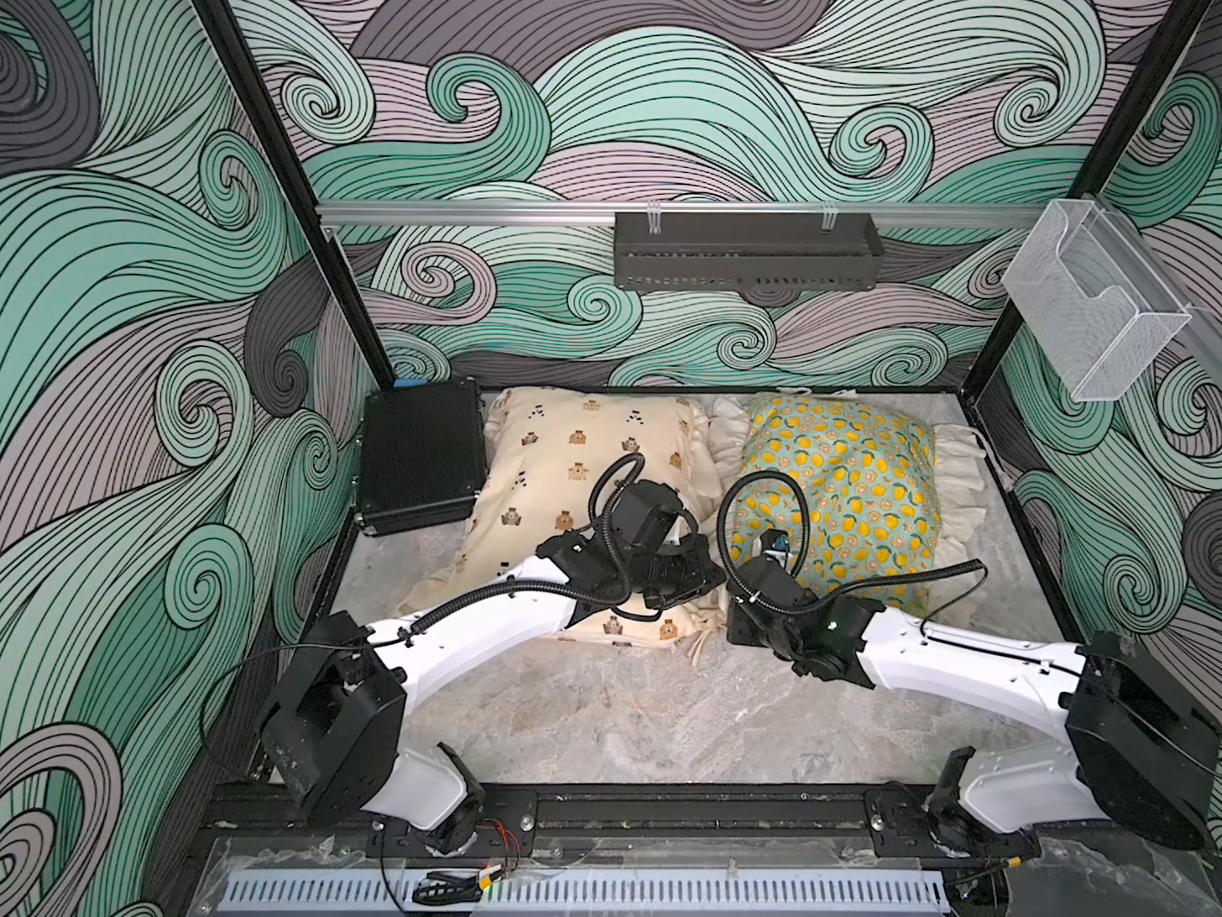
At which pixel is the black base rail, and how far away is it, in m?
(509, 825), 0.740 m
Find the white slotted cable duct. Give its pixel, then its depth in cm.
(911, 887), 70.9 cm
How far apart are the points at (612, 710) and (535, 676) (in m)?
0.12
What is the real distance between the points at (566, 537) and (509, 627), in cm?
12.3
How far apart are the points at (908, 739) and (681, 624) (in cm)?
33.5
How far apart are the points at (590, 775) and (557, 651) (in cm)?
17.5
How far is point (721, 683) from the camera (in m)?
0.87
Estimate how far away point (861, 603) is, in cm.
62.0
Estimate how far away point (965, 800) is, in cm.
62.1
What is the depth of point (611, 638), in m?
0.88
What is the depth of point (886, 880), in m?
0.71
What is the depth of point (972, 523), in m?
1.00
